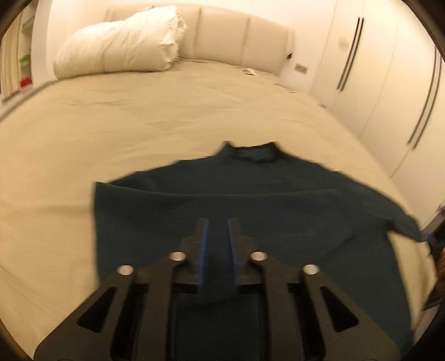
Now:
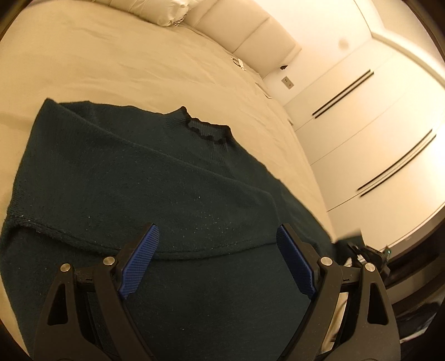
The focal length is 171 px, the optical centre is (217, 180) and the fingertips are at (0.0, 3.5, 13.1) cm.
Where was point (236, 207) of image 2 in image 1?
[310, 218]
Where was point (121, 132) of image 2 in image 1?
[181, 189]
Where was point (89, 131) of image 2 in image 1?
[151, 199]
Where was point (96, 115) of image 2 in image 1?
[151, 182]
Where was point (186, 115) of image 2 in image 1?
[232, 148]
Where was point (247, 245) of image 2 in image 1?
[331, 250]
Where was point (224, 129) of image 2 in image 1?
[272, 146]
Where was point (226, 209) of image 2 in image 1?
[302, 223]
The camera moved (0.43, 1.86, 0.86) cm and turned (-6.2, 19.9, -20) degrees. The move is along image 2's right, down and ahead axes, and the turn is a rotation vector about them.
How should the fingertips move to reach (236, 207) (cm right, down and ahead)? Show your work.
Same point in image 1: (310, 218)
Lens distortion: too large to triangulate
Depth ≈ 24.3 cm
Right of the camera ≈ 2.7 cm
Down from the camera ≈ 4.0 cm
From the fingertips = (right, down, depth) - fingertips = (2.7, 4.0, 24.3) - (0.0, 3.5, 13.1) = (2.7, 0.5, 11.2) cm
If I closed now, would that point be between the fingertips? no
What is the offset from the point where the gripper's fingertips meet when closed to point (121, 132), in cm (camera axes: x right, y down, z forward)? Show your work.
Same point in image 1: (181, 189)
Lens distortion: too large to triangulate
Depth ≈ 17.0 cm
Right of the camera ≈ -11.1 cm
Down from the camera ≈ -5.5 cm
From the fingertips = (right, down, depth) - fingertips = (-11.1, -5.5, 17.0) - (0.0, 3.5, 13.1) = (-11.1, -9.0, 3.9) cm
If I closed now, would that point be between the fingertips? no
